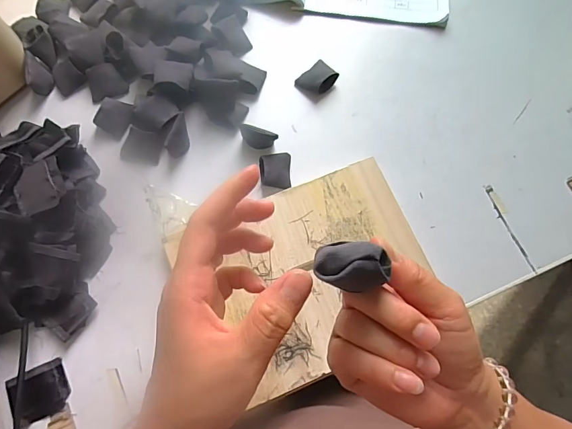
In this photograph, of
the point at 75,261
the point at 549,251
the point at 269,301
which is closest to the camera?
the point at 269,301

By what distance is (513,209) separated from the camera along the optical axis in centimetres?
44.3

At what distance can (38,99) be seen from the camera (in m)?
0.451

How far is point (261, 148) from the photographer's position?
45.0 centimetres

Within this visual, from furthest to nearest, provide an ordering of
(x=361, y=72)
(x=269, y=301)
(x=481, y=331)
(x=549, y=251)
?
(x=481, y=331) > (x=361, y=72) > (x=549, y=251) > (x=269, y=301)

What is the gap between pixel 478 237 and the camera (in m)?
0.434

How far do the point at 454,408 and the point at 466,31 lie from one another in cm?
46.9

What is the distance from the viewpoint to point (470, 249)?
43.1 centimetres

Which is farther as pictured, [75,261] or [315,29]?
[315,29]

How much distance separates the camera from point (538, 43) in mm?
502

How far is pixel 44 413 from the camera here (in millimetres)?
362

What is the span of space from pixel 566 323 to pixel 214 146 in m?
1.251

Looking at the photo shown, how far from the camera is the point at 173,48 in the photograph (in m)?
0.434

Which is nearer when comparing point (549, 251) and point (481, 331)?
point (549, 251)

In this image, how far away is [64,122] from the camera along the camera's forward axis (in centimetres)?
43.7

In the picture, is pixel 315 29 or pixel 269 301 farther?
pixel 315 29

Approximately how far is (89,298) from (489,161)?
47.7 centimetres

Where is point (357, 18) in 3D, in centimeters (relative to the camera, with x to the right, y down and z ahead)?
(9.6, -26.1, 50.9)

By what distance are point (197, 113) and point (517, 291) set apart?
3.659 ft

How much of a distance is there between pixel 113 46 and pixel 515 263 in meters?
0.524

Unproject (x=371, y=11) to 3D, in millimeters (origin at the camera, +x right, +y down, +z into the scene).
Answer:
(113, -271, 509)

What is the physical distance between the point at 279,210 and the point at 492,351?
104.2 centimetres

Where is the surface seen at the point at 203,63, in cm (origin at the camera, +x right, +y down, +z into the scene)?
(-9.8, -18.0, 45.0)
